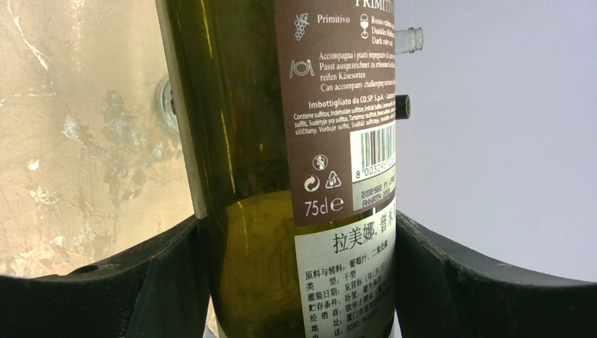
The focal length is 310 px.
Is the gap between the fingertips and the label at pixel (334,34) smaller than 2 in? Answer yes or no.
No.

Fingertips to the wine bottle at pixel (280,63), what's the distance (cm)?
It measures 8.9 cm.

